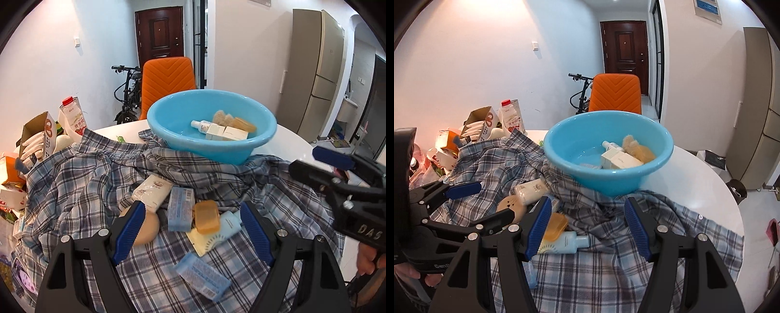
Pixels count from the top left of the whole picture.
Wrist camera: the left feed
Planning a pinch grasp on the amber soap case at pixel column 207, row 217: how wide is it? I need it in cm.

Around 4.3cm across.

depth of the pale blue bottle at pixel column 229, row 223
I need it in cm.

Roughly 23.6cm.

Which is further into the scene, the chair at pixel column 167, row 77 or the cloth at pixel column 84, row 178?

That's the chair.

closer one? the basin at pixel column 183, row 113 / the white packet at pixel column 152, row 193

That's the white packet.

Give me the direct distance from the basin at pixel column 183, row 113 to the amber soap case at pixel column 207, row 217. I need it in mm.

Roughly 319mm in a straight line.

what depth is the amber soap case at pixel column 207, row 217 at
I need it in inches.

About 9.3in.

